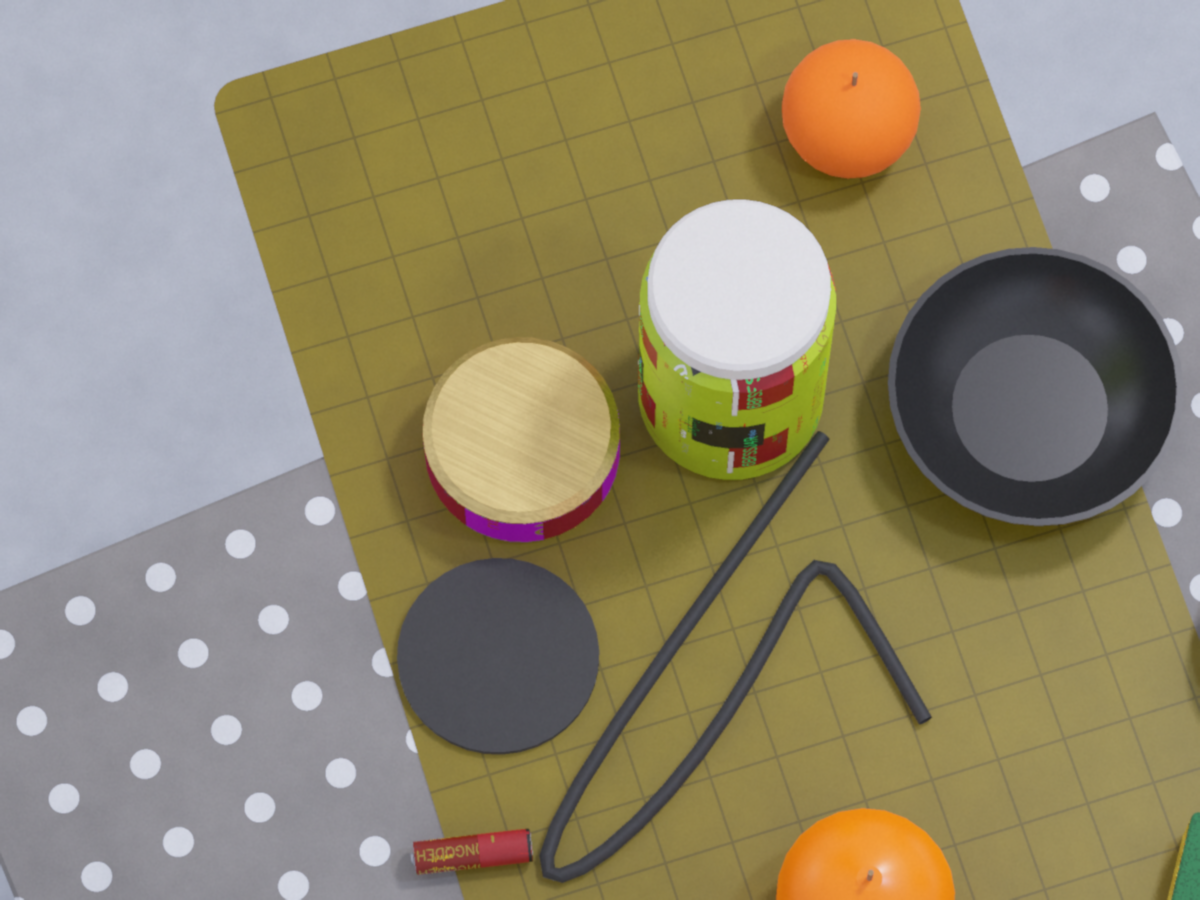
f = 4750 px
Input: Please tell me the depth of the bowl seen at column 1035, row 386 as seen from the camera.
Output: About 2.08 m.
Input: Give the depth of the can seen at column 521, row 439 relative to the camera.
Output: About 2.04 m.
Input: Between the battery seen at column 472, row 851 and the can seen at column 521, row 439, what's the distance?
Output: About 0.18 m.
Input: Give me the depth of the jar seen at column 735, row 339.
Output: About 1.95 m.
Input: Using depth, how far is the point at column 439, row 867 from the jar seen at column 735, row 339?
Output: About 0.26 m.
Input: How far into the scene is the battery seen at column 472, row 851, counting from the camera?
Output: About 2.01 m.
